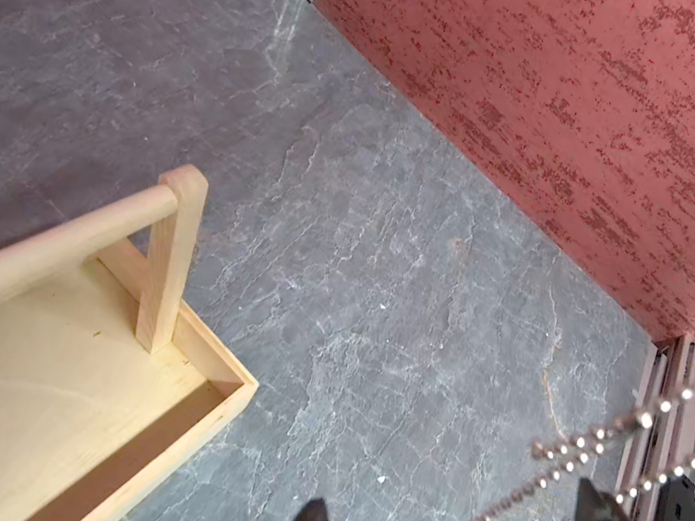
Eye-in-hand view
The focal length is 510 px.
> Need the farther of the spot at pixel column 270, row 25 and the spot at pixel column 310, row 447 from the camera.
the spot at pixel column 270, row 25
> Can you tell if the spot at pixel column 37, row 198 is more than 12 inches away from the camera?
yes
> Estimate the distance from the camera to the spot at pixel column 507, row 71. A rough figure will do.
25 inches
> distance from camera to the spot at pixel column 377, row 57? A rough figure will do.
30 inches
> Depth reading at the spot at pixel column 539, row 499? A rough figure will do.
16 inches
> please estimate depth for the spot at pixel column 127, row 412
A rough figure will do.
14 inches
